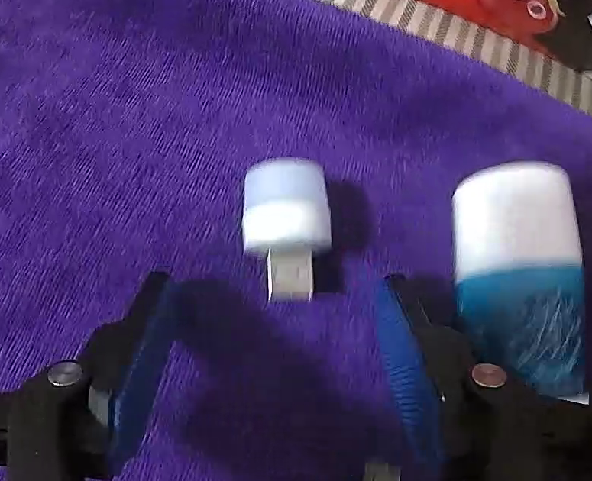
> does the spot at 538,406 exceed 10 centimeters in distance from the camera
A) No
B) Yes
A)
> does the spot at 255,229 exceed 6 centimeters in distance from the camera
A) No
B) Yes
B)
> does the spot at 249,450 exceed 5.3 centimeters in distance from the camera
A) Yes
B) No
A)
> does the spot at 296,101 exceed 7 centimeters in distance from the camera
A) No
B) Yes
B)
